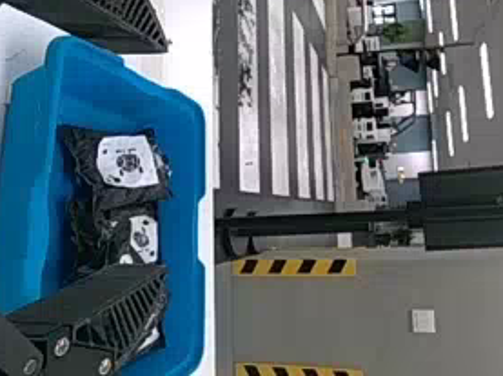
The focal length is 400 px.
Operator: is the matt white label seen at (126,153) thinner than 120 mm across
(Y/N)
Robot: Y
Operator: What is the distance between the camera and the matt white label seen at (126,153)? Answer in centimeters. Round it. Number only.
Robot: 42
